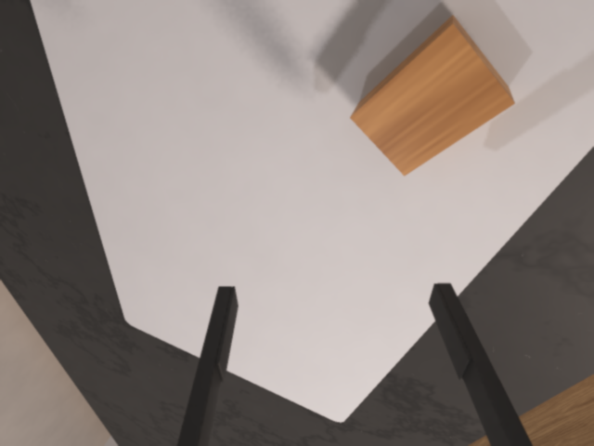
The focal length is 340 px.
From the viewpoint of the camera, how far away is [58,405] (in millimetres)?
798

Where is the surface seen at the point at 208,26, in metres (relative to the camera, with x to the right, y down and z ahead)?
(-0.042, -0.093, 0.160)

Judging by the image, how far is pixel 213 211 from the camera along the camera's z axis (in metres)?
0.24

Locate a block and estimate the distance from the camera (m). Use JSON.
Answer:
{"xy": [432, 98], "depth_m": 0.128}

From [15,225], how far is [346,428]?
43.3 cm

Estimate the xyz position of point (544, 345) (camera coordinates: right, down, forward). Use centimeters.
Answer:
(15.6, 7.7, 21.2)

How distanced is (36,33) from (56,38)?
0.059 ft

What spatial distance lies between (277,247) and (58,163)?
0.632 ft

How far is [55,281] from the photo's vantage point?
1.381 ft

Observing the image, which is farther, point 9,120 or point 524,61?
point 9,120

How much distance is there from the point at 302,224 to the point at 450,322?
11.9cm

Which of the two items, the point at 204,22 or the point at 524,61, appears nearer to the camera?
the point at 524,61

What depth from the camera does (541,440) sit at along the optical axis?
1.63 metres

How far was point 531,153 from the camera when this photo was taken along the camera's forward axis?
146 mm

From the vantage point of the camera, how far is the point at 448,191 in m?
0.17

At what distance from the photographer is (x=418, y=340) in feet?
0.83

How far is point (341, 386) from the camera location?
0.33 metres

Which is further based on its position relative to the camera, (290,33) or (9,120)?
(9,120)
